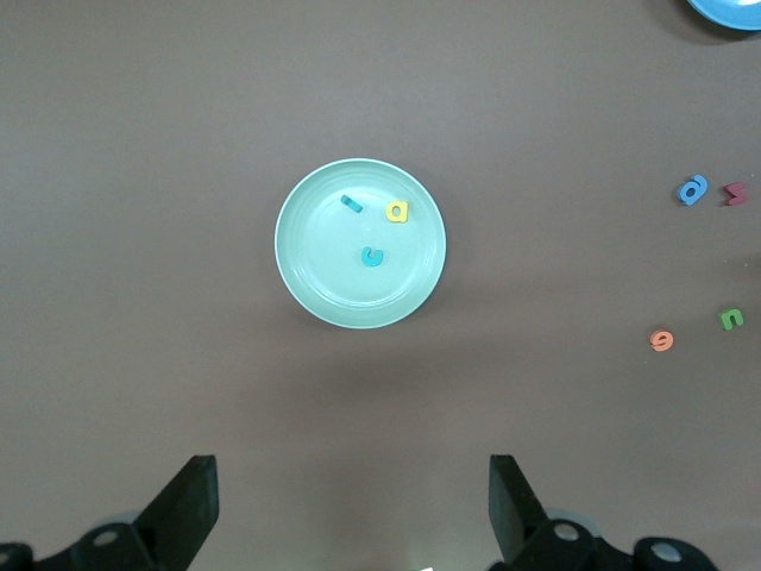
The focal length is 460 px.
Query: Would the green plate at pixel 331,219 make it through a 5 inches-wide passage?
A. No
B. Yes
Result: A. No
